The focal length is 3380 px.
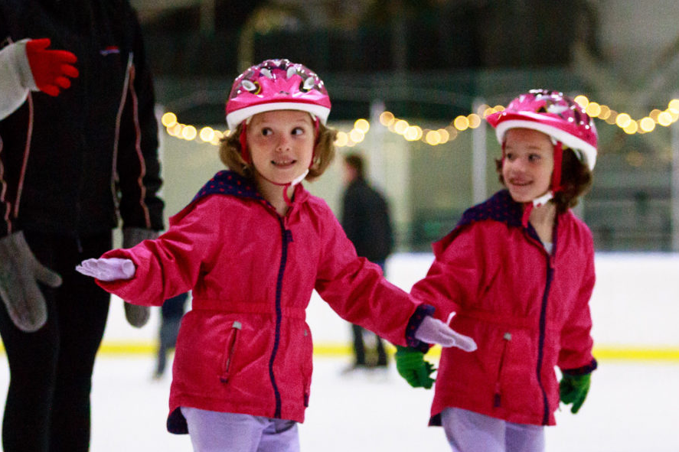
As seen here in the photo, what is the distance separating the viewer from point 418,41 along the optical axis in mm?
33379

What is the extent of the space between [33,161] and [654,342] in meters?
14.3

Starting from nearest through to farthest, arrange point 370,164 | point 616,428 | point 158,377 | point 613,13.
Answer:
point 616,428 < point 158,377 < point 370,164 < point 613,13

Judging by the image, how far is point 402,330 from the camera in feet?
16.6

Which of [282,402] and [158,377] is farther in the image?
[158,377]

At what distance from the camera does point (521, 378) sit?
17.8ft

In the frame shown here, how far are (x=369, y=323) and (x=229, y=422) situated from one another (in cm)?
36

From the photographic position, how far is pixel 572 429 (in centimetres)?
1235

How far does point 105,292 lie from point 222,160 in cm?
99

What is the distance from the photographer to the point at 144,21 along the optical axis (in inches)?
1411

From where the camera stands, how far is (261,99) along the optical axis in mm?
5015

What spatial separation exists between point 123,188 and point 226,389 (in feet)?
4.14

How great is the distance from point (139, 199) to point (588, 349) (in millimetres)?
845

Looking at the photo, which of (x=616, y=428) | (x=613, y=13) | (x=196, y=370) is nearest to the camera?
(x=196, y=370)

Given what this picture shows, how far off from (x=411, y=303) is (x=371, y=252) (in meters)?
13.1

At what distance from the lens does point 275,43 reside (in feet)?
108

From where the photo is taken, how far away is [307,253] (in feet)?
16.7

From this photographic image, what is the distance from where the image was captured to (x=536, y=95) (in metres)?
5.65

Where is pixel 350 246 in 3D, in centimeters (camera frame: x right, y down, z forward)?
(2, 3, 526)

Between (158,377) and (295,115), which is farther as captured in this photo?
(158,377)

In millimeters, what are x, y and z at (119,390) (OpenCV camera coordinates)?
(-1033, 774, 15844)

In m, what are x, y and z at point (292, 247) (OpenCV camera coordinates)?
(-0.07, 0.03, 5.02)

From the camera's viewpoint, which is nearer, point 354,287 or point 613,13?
point 354,287
